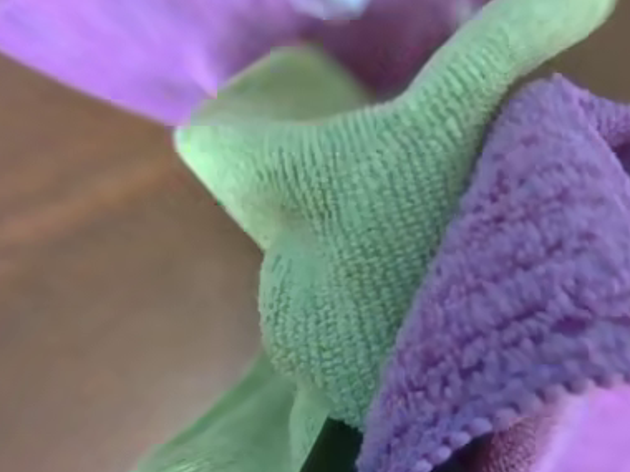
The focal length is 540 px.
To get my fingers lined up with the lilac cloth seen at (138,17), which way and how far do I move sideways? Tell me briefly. Approximately 10.9 centimeters left.
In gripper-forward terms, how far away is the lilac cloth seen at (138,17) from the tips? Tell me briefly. 19.5 centimeters along the approach axis.
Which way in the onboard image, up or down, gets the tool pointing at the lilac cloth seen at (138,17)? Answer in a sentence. Move up in the image.
